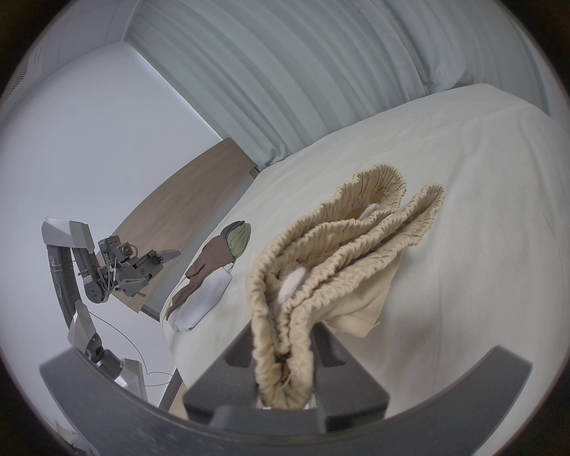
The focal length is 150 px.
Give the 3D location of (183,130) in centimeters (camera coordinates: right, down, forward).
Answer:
(-86.2, -83.9, 104.1)

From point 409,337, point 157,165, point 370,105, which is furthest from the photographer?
point 157,165

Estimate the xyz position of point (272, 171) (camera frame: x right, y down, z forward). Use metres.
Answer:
(-0.096, -0.448, 1.169)

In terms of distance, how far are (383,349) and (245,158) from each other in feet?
5.102

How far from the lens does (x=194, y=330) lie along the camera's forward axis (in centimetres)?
37.9

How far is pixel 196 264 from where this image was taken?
1.908 feet

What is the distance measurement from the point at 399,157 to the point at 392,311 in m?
0.397

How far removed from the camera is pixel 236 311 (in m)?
0.344

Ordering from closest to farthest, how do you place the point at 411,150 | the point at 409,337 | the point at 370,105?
the point at 409,337 < the point at 411,150 < the point at 370,105

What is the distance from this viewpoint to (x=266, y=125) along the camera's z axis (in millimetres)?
1132

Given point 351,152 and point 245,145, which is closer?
point 351,152

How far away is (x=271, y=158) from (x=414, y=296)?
1401 millimetres

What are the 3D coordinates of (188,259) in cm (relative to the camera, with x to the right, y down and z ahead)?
(-62.4, 20.0, 90.0)

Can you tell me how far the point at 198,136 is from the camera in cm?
113.9

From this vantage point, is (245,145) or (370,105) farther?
(245,145)

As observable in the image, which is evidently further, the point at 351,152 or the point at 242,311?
the point at 351,152

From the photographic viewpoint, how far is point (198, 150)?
3.711 feet

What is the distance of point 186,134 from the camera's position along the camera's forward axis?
105.8 cm

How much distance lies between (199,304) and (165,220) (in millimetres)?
700

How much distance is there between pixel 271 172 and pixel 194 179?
22.89 inches

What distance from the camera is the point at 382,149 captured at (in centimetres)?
42.4

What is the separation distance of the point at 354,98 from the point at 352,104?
4.3cm

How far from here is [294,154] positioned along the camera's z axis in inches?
46.61
